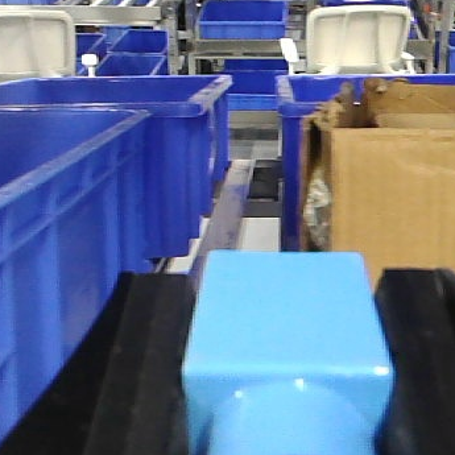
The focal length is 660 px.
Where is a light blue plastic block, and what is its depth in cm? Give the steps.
Pixel: (289, 372)
Endpoints: (183, 364), (391, 364)
Size in the image = 391 - 183 = 208 px
True size ≈ 2.8 cm
Distance from the camera = focal length · true size / size in the image = 660 · 2.8 / 208 = 8.9 cm
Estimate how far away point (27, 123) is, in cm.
64.2
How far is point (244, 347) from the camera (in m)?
0.091
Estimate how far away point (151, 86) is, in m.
1.072
